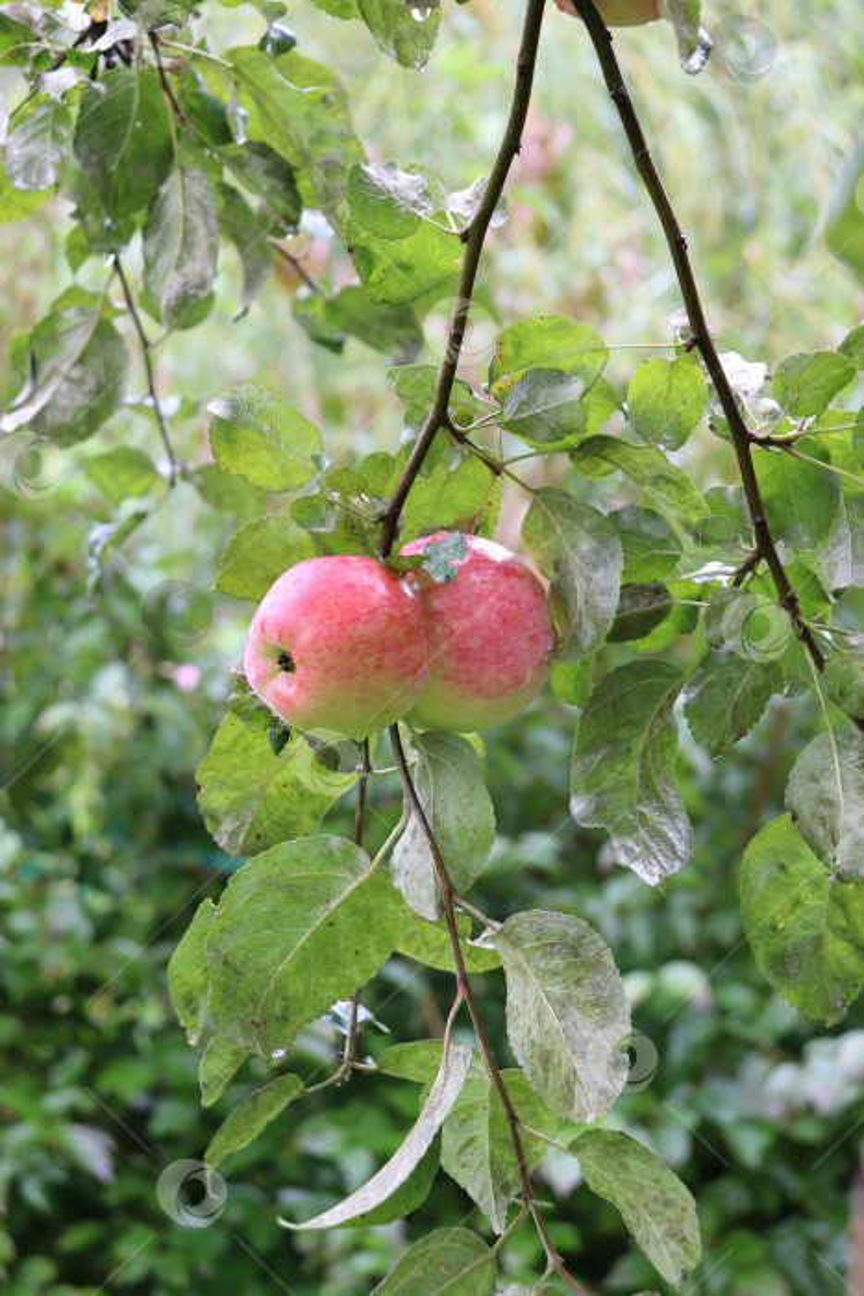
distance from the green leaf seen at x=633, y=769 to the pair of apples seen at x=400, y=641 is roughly 11 centimetres
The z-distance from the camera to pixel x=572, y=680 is 83 centimetres.
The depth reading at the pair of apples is 74 centimetres.
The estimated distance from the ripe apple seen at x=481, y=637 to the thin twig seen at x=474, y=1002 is 14 centimetres.
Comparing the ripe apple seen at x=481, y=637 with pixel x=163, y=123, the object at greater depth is pixel x=163, y=123.
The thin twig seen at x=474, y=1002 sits 73 centimetres from the camera.
